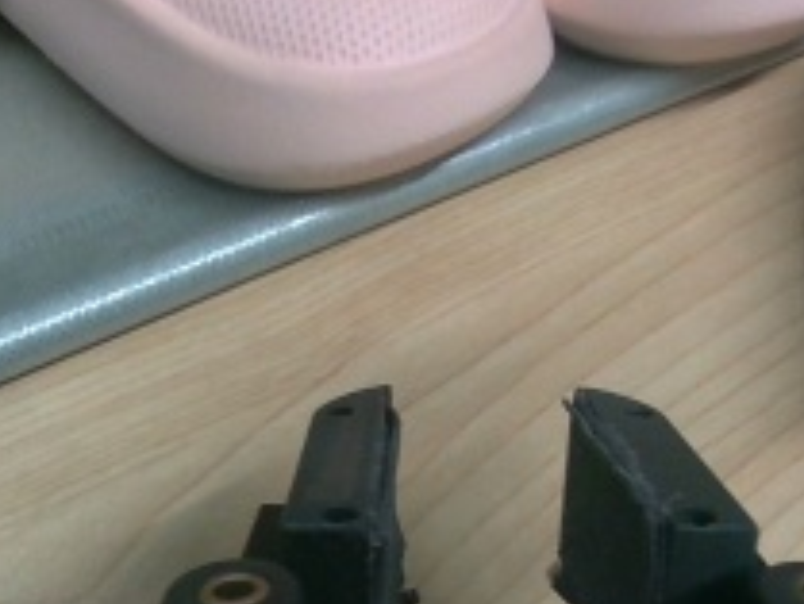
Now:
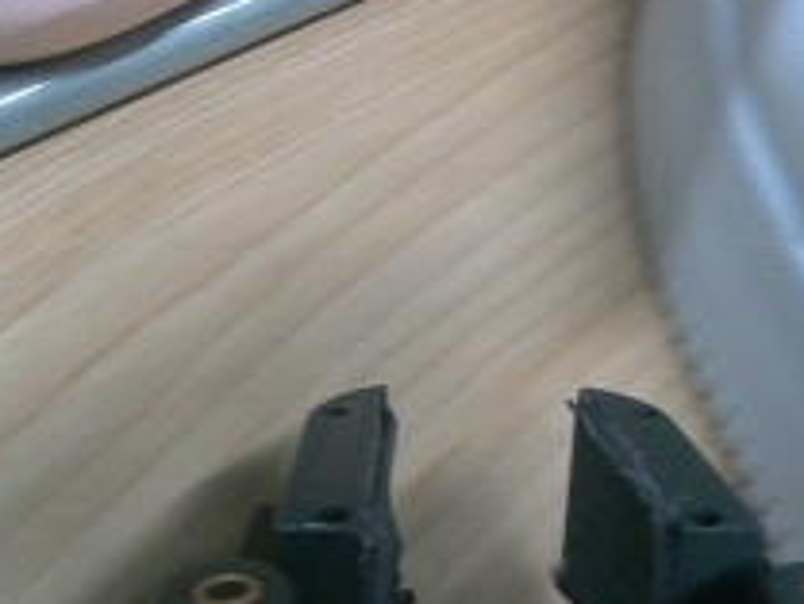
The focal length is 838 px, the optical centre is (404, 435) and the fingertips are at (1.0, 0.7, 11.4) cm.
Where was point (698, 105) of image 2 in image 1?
out of view
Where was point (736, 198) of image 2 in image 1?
out of view
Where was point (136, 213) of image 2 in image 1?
[404, 311]
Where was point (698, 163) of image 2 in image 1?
out of view
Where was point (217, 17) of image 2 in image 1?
[471, 157]
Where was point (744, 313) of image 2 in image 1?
out of view
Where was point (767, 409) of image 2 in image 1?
out of view
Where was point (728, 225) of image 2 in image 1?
out of view
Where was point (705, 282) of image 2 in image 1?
out of view
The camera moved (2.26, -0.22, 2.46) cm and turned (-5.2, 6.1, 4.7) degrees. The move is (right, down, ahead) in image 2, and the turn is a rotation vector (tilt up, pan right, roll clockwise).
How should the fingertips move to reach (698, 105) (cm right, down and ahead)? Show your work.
Match in image 1: out of view, so can't triangulate
Depth: about 13.2 cm
Right of the camera = (x - centre x) * depth / focal length = (698 - 404) * 13.2 / 838 = 4.6 cm
Down from the camera = (y - centre y) * depth / focal length = (105 - 435) * 13.2 / 838 = -5.2 cm
From the fingertips = (right, down, depth) - fingertips = (4.6, -5.2, 13.2) - (1.0, 0.7, 11.4) = (3.6, -5.9, 1.8) cm
Between the fingers? no
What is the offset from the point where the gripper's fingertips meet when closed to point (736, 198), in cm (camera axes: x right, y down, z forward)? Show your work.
Match in image 1: out of view, so can't triangulate
Depth: about 12.2 cm
Right of the camera = (x - centre x) * depth / focal length = (736 - 404) * 12.2 / 838 = 4.8 cm
Down from the camera = (y - centre y) * depth / focal length = (198 - 435) * 12.2 / 838 = -3.5 cm
From the fingertips = (right, down, depth) - fingertips = (4.8, -3.5, 12.2) - (1.0, 0.7, 11.4) = (3.8, -4.2, 0.8) cm
Between the fingers? no
